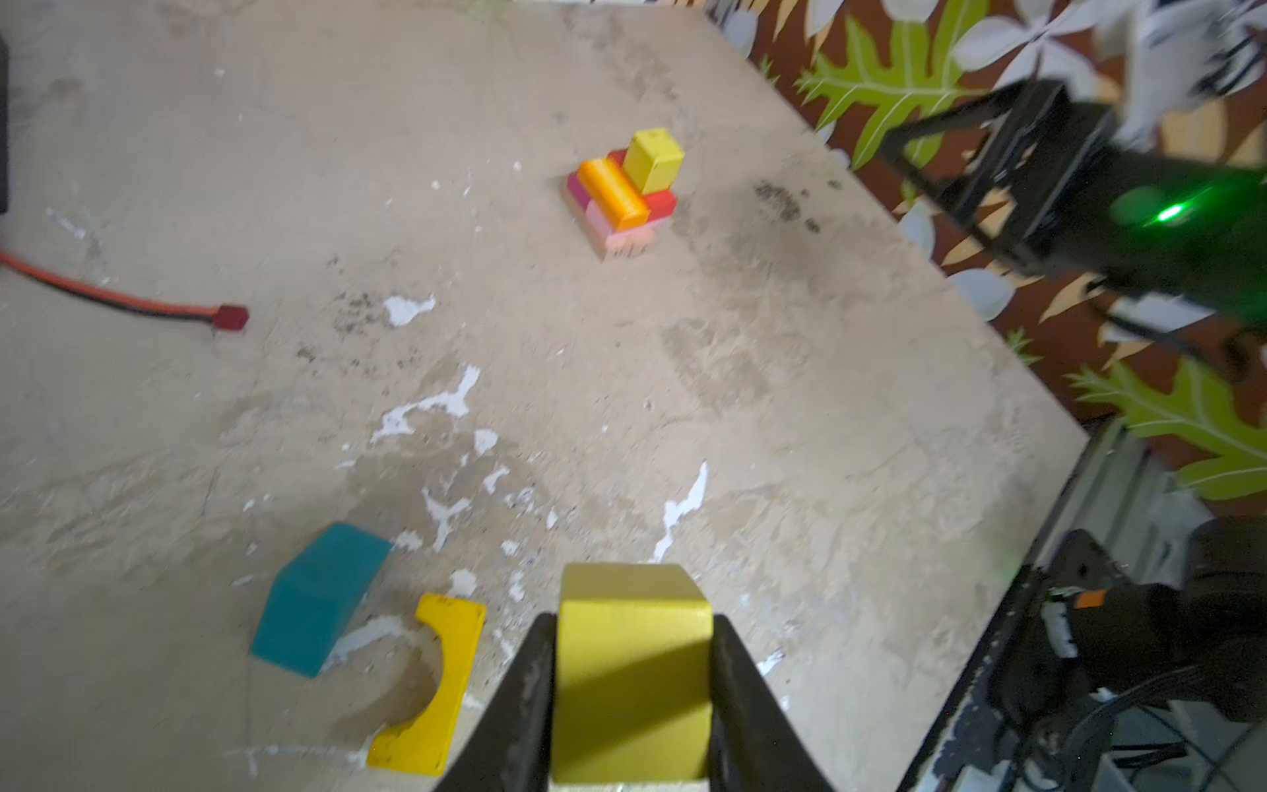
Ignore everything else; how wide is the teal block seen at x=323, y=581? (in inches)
1.3 in
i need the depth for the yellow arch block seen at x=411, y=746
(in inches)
6.8 in
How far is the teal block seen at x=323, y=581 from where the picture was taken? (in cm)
18.9 cm
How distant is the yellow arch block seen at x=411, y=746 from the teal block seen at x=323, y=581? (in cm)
7.2 cm
